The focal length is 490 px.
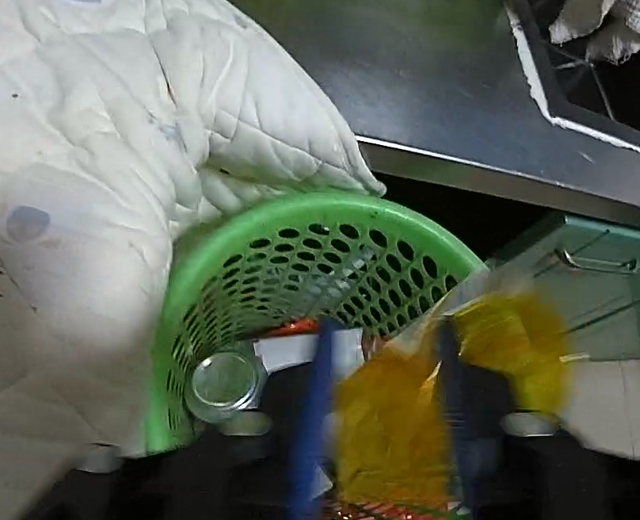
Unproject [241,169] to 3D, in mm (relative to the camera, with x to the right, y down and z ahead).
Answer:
(-49, -54, 291)

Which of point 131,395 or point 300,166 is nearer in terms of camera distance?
point 131,395

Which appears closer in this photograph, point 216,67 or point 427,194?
point 216,67

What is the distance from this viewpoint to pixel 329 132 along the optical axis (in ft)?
0.909

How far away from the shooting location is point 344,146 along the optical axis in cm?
28.4

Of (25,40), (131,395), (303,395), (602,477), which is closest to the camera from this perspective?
(602,477)

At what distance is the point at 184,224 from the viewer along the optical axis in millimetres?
265

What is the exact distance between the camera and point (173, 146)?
23.9cm

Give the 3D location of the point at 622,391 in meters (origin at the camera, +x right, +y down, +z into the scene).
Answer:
(0.870, 0.414, 1.202)

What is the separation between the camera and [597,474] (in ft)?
0.213

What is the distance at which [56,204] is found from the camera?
0.203 m

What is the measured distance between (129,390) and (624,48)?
477 millimetres

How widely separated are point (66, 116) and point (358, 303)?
0.308m

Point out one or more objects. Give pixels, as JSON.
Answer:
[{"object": "green mesh basket", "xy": [256, 250]}, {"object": "yellow wrapper", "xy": [406, 409]}]

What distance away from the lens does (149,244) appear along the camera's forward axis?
0.724 feet

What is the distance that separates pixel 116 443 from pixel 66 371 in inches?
1.40

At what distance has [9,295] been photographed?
0.599 ft

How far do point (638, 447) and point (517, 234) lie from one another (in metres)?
1.172
